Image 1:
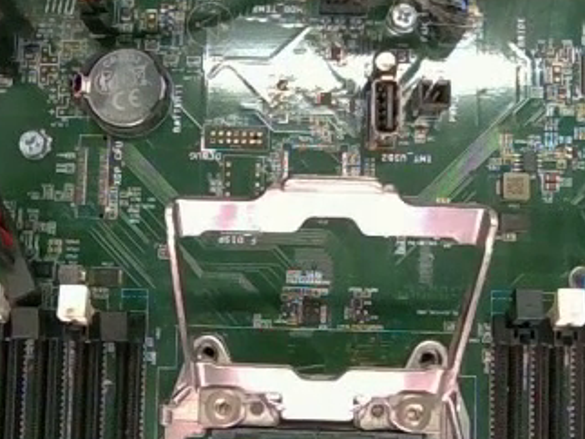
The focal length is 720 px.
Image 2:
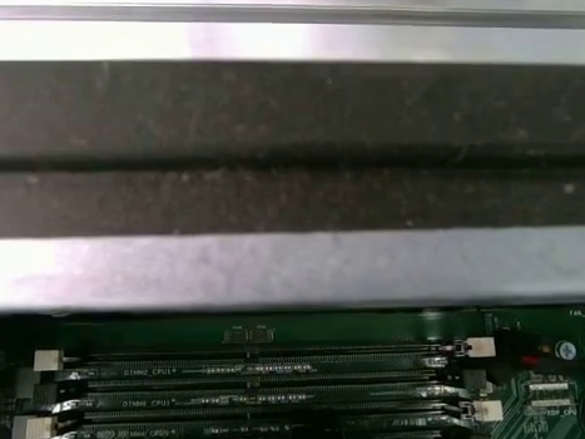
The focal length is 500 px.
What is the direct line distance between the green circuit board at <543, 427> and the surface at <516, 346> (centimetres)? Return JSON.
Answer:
{"answer_cm": 3.8}
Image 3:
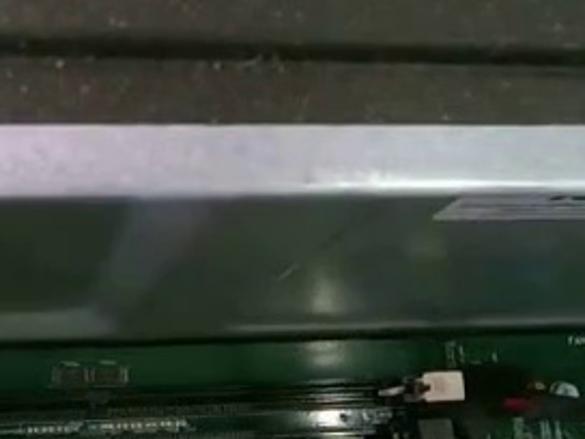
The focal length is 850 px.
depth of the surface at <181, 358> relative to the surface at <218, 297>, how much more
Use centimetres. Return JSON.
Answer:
{"answer_cm": 3.3}
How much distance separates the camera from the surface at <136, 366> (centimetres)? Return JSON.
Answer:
{"answer_cm": 19.7}
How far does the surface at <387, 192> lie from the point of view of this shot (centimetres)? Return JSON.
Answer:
{"answer_cm": 6.1}
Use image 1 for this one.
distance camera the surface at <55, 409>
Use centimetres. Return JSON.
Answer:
{"answer_cm": 17.5}
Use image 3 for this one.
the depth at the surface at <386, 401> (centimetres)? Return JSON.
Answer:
{"answer_cm": 20.9}
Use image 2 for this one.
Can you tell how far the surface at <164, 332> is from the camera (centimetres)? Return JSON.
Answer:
{"answer_cm": 17.6}
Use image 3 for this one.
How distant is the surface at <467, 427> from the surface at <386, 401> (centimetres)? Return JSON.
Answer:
{"answer_cm": 2.1}
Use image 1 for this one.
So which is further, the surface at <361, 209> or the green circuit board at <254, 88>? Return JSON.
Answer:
{"answer": "green circuit board at <254, 88>"}
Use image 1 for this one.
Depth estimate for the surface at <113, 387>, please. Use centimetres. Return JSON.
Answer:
{"answer_cm": 17.6}
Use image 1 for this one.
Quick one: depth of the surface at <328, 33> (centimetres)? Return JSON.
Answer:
{"answer_cm": 18.8}
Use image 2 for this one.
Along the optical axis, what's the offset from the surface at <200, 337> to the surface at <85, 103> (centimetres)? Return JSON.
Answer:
{"answer_cm": -14.0}
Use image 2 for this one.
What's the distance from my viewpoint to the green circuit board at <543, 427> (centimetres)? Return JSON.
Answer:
{"answer_cm": 17.6}
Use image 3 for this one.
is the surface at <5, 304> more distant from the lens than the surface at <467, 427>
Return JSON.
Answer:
{"answer": false}
